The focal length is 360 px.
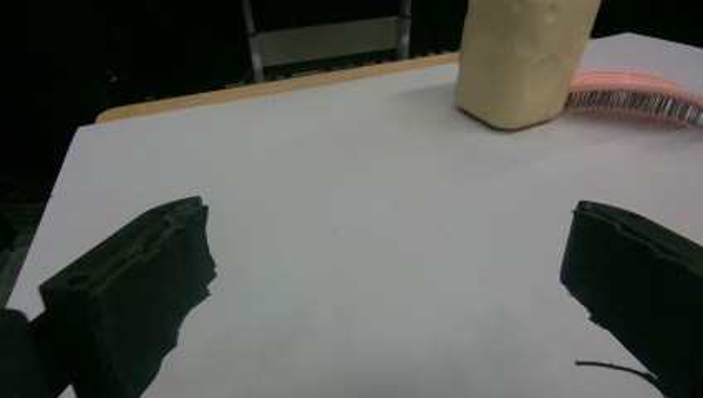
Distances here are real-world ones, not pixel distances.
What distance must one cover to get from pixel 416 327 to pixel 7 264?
1412mm

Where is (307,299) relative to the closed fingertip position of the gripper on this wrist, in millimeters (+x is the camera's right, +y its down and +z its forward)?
(-33, 45, 76)

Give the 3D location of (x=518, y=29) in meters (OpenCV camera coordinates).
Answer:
(0.129, -0.132, 0.276)

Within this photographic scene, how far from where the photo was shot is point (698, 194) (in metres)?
0.252

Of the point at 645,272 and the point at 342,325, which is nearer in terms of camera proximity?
the point at 645,272

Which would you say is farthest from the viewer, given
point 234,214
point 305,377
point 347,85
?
point 347,85

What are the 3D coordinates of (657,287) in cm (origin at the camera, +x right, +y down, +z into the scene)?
(5.6, 1.6, 6.5)

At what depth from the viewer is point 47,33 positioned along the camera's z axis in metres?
1.074

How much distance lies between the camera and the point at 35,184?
120.4cm

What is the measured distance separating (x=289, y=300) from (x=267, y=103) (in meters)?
0.267

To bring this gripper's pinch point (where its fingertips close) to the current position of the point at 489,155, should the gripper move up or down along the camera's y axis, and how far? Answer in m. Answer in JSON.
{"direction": "up", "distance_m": 0.045}

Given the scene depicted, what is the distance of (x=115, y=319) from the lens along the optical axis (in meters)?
0.061

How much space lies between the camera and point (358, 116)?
36.3cm

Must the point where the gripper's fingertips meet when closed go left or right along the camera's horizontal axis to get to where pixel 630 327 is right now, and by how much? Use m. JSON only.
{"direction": "right", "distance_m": 0.047}

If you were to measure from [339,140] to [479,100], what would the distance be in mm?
136

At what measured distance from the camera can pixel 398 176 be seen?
0.278m

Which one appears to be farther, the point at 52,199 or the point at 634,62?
the point at 634,62

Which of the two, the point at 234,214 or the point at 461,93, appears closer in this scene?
the point at 234,214

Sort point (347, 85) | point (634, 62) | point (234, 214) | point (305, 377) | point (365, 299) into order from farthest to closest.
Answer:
point (634, 62) > point (347, 85) > point (234, 214) > point (365, 299) > point (305, 377)

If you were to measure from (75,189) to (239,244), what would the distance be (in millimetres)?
155

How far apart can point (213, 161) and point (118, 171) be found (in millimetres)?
76

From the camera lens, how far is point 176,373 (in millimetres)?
160

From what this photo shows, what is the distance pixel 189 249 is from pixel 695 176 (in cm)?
35.3

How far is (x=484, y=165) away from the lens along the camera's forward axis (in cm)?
28.8

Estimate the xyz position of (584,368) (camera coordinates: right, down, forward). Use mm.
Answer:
(103, 75, 157)

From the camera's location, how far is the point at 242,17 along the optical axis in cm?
155.2

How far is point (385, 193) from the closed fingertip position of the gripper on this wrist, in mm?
150
